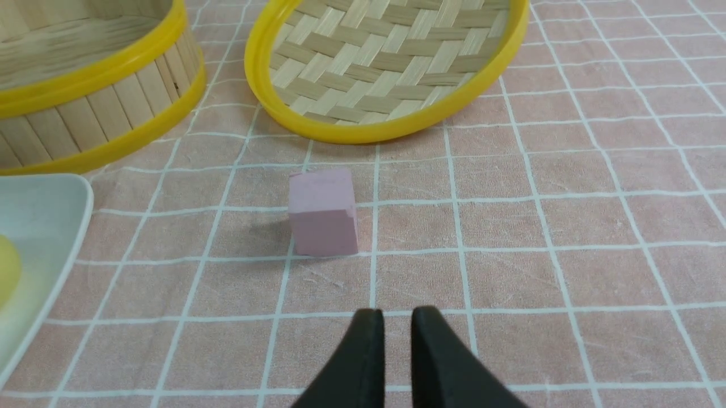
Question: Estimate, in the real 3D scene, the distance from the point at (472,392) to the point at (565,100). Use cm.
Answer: Straight line: 34.9 cm.

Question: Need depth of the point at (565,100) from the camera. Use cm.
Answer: I'd say 38.4 cm.

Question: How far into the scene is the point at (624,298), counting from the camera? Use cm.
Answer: 25.6 cm from the camera.

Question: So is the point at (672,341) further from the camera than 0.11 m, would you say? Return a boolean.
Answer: true

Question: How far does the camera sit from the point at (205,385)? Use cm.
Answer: 24.1 cm or so.

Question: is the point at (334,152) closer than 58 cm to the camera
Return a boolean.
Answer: true

